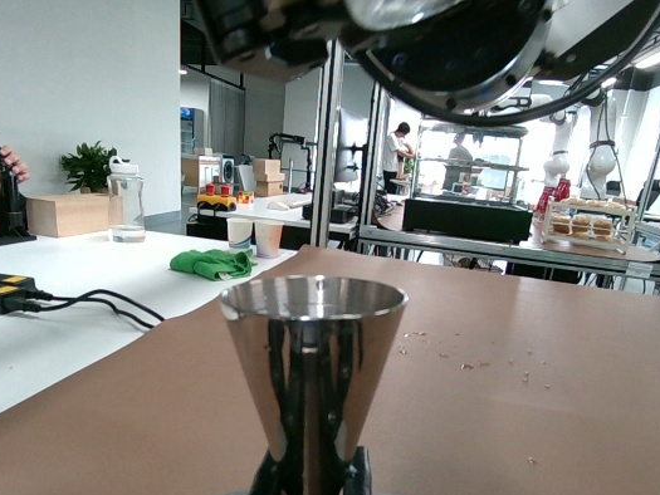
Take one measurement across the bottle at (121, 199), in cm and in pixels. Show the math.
True size ≈ 7.8 cm
Edges: (109, 200), (140, 198)
Apparent size = √((140 - 109)² + (200 - 198)²) = 31 px
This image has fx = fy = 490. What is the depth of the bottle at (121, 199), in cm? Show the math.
Distance from the camera = focal length · true size / apparent size = 490 · 7.8 / 31 = 123.3 cm
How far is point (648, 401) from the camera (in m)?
0.594
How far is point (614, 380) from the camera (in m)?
0.651
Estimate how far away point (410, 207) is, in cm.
193.2
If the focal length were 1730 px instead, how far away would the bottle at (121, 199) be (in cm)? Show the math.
Distance from the camera = focal length · true size / apparent size = 1730 · 7.8 / 31 = 435.3 cm
